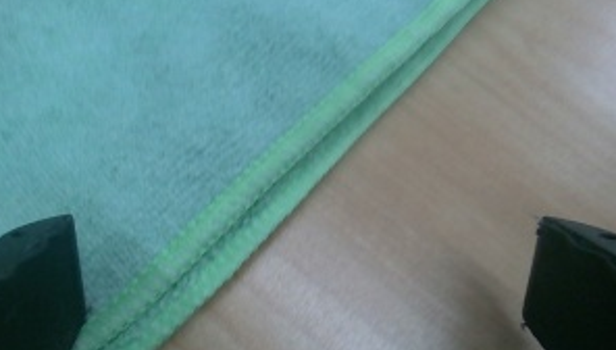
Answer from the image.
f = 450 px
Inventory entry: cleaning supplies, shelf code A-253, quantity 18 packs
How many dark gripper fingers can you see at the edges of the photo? There are two gripper fingers in view.
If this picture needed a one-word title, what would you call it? Cloth
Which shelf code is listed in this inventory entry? Shelf code A-253
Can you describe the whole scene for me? A soft green cloth with a brighter green stitched edge lies across a light brown, wood-grained surface. Two dark gripper fingers poke in from the lower left and lower right corners. The view is close up and slightly blurry.
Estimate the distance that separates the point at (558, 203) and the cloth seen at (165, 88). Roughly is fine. Around 11 centimeters.
